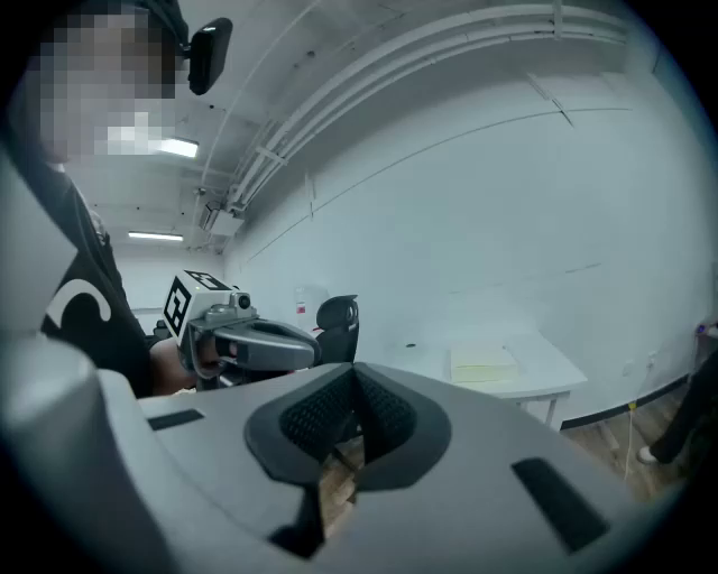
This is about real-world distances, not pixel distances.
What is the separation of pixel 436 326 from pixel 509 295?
500 millimetres

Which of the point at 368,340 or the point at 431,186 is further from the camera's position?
the point at 368,340

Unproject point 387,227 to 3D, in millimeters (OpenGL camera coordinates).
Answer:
(242, 443, -1288)

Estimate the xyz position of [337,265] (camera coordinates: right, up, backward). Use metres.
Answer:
(-0.190, 0.171, -1.607)

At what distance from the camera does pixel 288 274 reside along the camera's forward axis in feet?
6.94

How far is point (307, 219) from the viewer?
1.88 meters

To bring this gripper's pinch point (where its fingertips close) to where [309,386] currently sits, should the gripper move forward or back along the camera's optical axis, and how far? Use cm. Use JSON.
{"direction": "back", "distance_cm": 3.5}

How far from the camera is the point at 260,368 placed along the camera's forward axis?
0.458 feet

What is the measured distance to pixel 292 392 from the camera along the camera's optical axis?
0.199 feet

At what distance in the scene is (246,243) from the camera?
3147 mm

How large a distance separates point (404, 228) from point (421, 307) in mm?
595

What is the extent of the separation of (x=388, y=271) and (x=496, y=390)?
1.01 metres

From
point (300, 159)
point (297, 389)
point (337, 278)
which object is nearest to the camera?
point (297, 389)

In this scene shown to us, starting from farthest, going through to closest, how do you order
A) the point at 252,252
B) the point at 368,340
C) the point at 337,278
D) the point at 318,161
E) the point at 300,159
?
1. the point at 252,252
2. the point at 300,159
3. the point at 318,161
4. the point at 337,278
5. the point at 368,340

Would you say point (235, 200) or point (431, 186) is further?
point (235, 200)

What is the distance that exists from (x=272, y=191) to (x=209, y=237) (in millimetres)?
2607

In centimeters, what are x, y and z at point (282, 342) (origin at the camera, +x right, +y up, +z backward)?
(-6.9, -5.5, -14.4)

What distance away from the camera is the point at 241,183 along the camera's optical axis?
181.2 centimetres

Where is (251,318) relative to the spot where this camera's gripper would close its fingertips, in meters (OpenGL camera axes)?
(-0.134, 0.005, -0.097)

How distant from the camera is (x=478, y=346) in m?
0.64

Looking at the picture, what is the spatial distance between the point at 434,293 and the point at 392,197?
810mm

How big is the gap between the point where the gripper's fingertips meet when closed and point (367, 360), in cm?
144.0

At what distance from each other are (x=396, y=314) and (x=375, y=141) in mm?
1593

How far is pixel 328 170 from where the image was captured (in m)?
1.70

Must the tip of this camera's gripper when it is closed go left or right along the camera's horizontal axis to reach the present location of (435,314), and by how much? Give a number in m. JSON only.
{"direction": "right", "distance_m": 0.540}

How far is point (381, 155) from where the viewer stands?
1297 mm

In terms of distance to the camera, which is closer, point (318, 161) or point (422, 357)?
point (422, 357)
